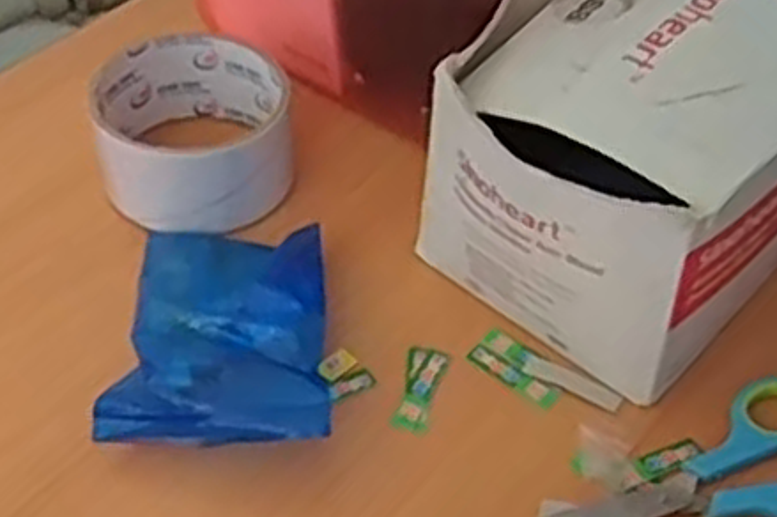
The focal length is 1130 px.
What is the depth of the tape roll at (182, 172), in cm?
48.4
